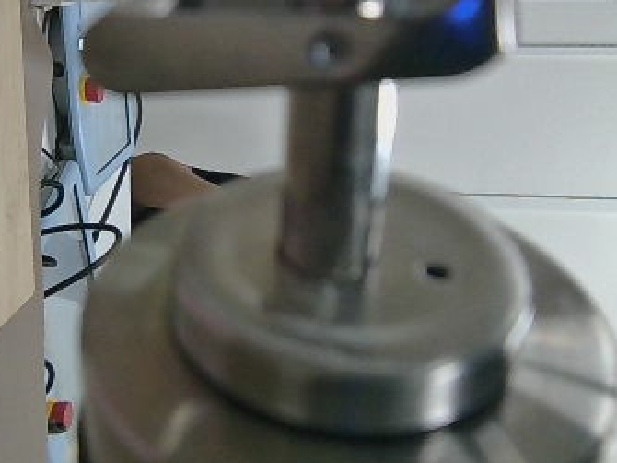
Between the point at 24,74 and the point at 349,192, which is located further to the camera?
the point at 24,74

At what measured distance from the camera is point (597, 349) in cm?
15.0

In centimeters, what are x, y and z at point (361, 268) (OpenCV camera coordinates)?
(0.9, 0.6, 14.5)

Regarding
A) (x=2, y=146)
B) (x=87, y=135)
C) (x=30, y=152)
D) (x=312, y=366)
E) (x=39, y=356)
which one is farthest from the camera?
(x=87, y=135)

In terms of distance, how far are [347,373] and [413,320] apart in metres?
0.016

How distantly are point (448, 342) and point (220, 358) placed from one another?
0.115 feet

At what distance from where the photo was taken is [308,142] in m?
0.135

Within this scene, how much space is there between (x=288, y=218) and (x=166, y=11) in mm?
39

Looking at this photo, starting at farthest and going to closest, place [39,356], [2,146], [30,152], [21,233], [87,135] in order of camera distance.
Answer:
[87,135]
[39,356]
[30,152]
[21,233]
[2,146]

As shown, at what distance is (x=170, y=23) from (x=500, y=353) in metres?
0.072

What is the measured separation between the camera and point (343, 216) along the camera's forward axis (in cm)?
13.8

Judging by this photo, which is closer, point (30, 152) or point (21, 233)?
point (21, 233)

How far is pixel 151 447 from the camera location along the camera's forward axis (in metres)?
0.131

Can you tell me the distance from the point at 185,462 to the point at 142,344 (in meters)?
0.026

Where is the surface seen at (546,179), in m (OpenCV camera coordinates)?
(0.666, -0.149, 2.496)

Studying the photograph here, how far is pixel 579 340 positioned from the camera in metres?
0.151

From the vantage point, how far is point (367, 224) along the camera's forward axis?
0.463 feet

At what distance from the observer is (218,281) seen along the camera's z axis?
144mm

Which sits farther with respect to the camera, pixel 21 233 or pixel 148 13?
pixel 21 233

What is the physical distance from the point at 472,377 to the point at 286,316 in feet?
0.096

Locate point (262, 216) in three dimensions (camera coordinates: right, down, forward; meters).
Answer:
(-0.009, -0.003, 0.160)

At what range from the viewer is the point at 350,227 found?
0.140 m

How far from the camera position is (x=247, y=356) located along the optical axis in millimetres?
132
